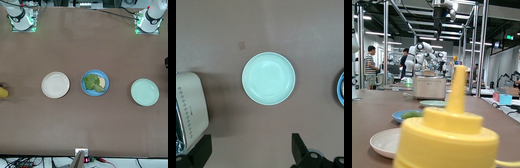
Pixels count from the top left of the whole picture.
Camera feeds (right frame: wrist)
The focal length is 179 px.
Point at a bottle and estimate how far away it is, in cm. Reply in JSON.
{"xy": [444, 163], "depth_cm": 9.2}
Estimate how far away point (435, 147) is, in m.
0.091
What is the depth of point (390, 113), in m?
0.824
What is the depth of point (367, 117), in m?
0.740
